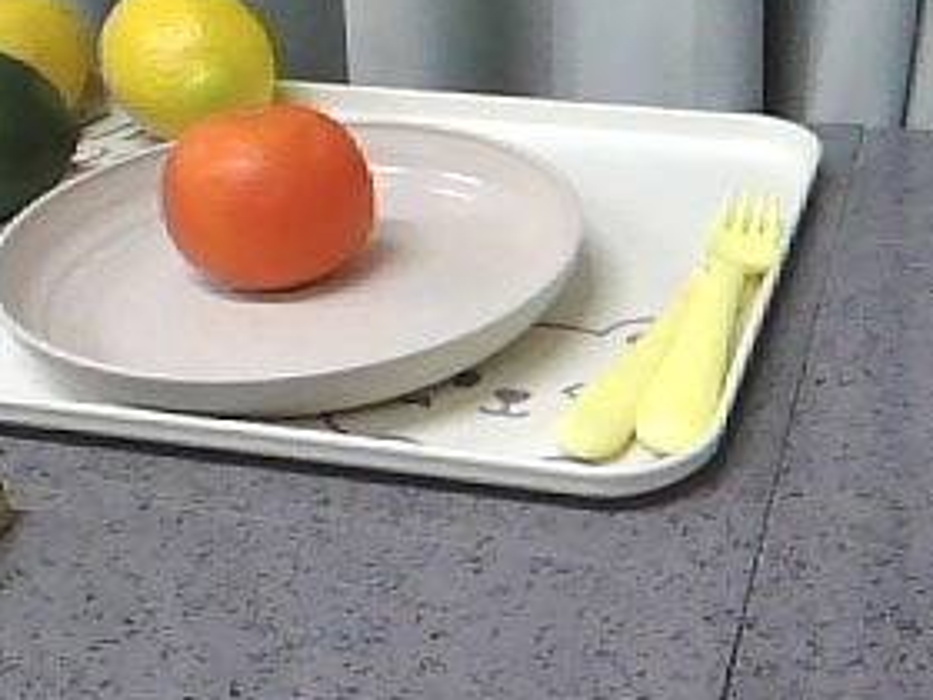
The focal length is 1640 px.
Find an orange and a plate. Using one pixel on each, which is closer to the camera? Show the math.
Orange: pixel (268, 185), depth ≈ 53.3 cm
Plate: pixel (474, 241), depth ≈ 59.0 cm
Comparison: 53.3 < 59.0
Closer: orange
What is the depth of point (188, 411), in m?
0.49
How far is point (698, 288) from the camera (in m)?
0.55
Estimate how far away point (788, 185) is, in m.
0.63
